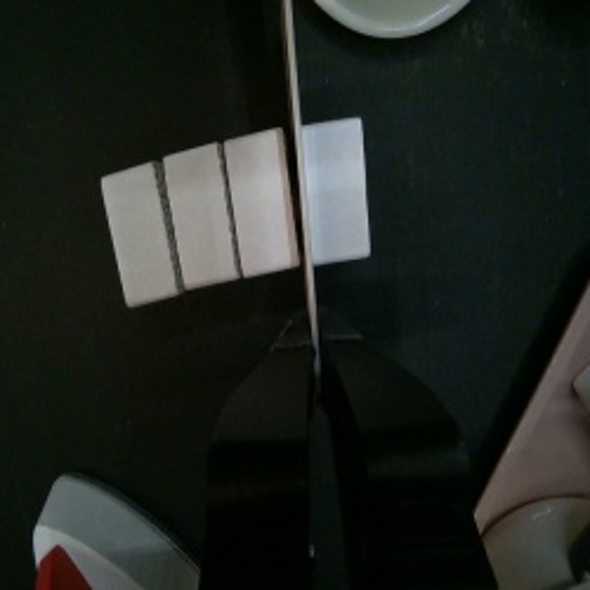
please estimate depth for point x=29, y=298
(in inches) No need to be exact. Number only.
7
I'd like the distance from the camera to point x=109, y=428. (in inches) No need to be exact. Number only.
7
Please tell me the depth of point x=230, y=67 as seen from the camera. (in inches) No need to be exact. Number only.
6
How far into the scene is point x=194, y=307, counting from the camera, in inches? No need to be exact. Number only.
7
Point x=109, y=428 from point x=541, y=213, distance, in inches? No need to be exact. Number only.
9
